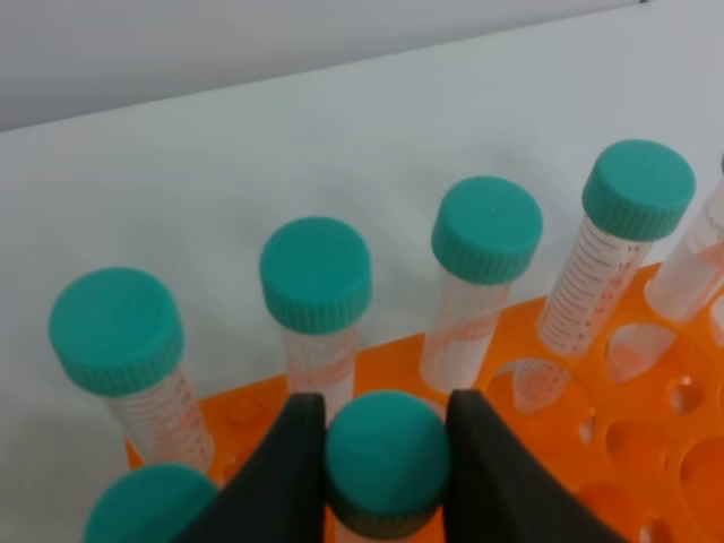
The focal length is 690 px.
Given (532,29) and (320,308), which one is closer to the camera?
(320,308)

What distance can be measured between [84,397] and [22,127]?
17.2 centimetres

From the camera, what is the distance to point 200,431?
0.502ft

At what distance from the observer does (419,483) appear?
100 mm

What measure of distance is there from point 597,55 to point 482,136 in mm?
93

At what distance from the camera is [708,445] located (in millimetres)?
186

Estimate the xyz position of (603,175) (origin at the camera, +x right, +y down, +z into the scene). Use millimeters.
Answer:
(51, -19, 145)

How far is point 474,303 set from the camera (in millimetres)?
147

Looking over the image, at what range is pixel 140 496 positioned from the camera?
109 mm

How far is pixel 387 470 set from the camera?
3.97 inches

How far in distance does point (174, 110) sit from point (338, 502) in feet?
0.940

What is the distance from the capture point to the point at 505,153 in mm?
331

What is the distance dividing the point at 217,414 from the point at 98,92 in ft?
0.784

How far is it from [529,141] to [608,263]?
18.9 centimetres

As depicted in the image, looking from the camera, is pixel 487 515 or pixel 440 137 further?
pixel 440 137

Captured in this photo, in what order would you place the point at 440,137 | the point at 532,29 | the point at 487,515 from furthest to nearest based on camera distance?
1. the point at 532,29
2. the point at 440,137
3. the point at 487,515

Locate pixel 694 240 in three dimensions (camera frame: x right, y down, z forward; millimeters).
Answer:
(87, -7, 182)

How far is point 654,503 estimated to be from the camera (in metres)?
0.178

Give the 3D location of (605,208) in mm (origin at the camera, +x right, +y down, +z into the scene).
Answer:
(52, -12, 147)

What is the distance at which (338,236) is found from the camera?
0.421 feet

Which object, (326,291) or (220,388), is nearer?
(326,291)

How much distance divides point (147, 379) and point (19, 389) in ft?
0.548

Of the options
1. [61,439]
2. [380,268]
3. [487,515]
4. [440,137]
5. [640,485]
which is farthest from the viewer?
[440,137]
